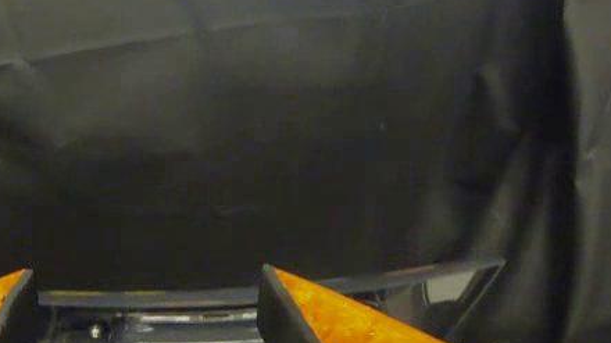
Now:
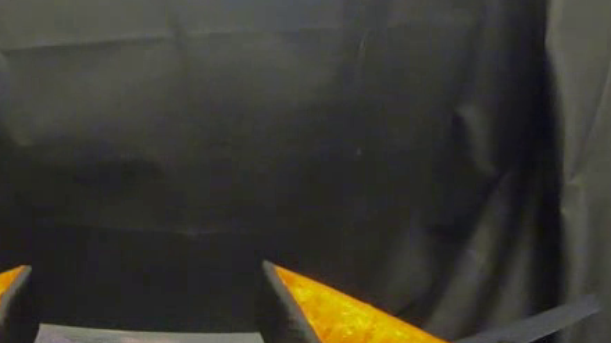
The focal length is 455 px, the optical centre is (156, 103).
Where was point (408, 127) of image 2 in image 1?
[430, 100]
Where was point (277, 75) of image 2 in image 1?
[299, 63]
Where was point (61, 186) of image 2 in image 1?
[104, 179]
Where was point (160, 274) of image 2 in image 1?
[203, 248]
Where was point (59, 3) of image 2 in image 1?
[77, 9]
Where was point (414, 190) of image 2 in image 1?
[437, 158]
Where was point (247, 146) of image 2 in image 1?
[276, 130]
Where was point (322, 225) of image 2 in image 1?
[351, 195]
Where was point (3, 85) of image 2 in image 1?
[35, 92]
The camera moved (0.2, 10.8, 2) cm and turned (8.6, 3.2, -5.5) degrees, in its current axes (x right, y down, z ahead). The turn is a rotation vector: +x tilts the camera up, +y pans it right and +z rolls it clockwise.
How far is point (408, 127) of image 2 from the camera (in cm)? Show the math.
Same point in image 1: (430, 100)
Lens distortion: too large to triangulate
Estimated depth ≈ 75.9 cm
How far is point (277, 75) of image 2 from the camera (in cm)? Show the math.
Same point in image 1: (299, 63)
Lens distortion: too large to triangulate
Estimated depth ≈ 72.9 cm
